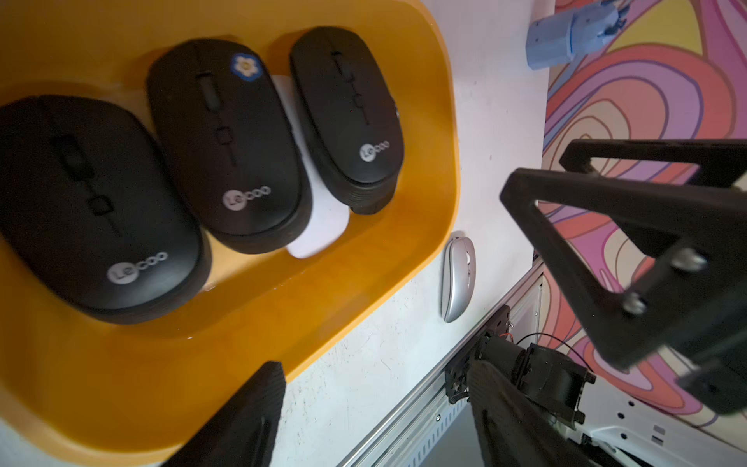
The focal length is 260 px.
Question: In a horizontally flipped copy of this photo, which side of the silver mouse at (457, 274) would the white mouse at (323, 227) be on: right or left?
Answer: right

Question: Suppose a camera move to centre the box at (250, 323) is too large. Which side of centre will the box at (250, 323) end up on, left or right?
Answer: right

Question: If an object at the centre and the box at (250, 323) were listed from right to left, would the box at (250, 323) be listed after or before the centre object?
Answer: after

